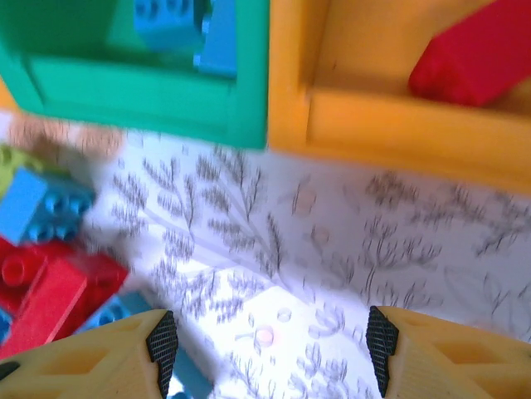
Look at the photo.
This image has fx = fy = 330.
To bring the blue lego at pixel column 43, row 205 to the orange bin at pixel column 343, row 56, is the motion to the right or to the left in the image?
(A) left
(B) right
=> (B)
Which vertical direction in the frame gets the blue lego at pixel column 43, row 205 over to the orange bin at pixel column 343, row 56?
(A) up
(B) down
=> (A)
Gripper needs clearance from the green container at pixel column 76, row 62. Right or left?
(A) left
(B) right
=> (B)
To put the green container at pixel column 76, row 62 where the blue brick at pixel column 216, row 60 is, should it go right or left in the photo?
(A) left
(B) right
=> (B)
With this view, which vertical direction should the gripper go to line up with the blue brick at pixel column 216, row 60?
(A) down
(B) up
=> (B)
